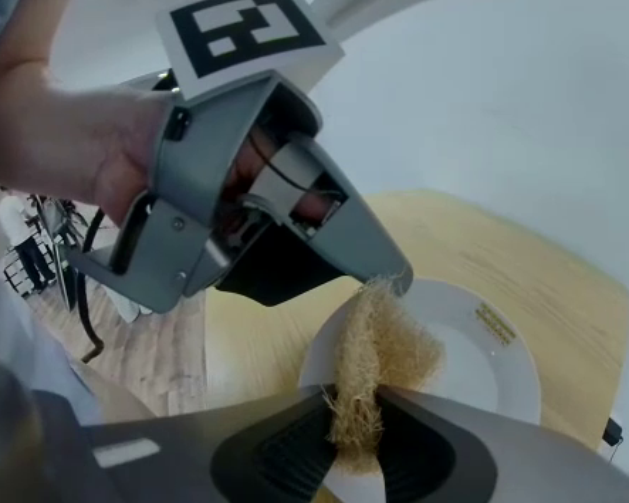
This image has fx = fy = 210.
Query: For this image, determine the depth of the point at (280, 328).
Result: 187 mm.
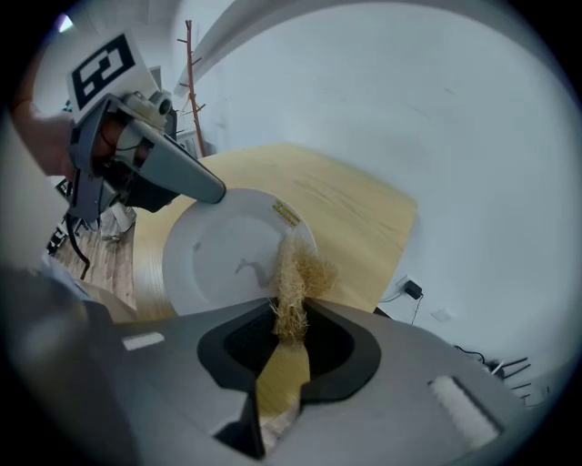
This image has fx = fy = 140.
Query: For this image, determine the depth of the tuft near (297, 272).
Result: 106 mm.
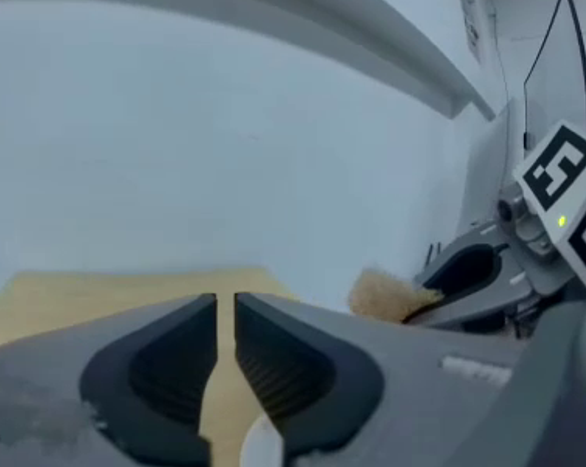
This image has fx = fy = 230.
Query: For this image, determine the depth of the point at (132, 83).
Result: 310 mm.
